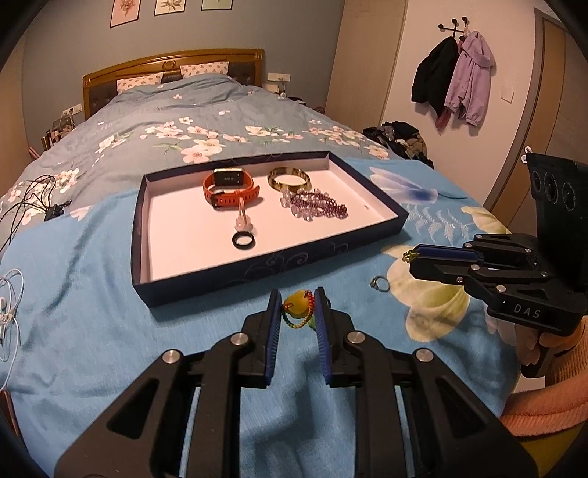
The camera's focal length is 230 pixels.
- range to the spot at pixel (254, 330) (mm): 89
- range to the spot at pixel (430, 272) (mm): 142
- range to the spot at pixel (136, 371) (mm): 111
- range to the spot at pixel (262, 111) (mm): 1044
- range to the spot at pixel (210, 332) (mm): 152
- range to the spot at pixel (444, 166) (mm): 1393
